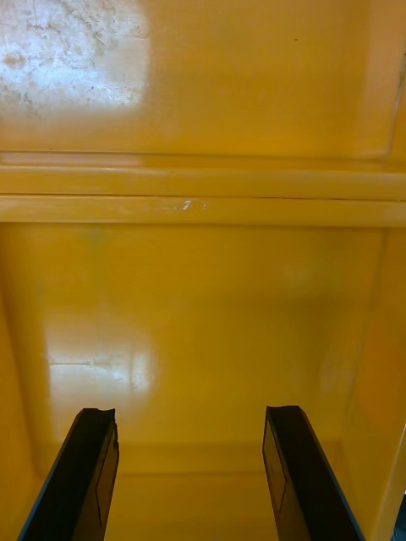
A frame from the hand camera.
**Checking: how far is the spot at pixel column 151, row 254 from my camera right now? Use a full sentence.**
The distance from the camera to the spot at pixel column 151, row 254 is 25.4 centimetres.

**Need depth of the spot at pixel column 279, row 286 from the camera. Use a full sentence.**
Judging by eye, the spot at pixel column 279, row 286 is 26.6 centimetres from the camera.

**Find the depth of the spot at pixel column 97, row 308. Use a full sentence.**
Along the camera's viewing axis, the spot at pixel column 97, row 308 is 26.8 centimetres out.

